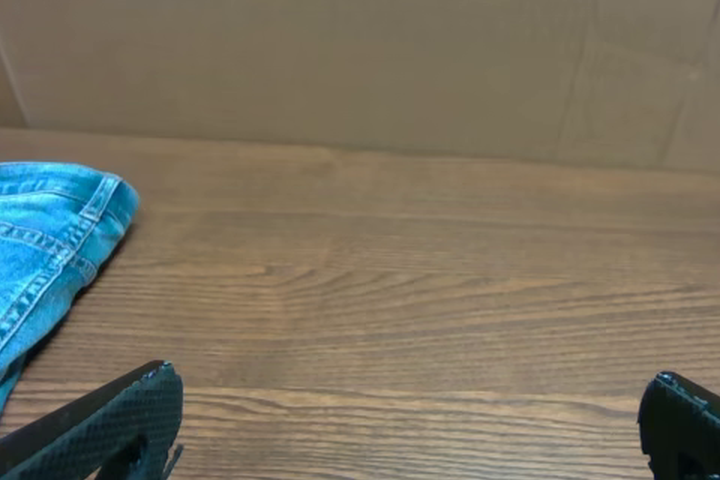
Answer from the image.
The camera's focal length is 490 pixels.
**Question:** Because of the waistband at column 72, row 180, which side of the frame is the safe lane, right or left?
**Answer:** Right.

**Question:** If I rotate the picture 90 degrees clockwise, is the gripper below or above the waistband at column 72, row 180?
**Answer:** Below.

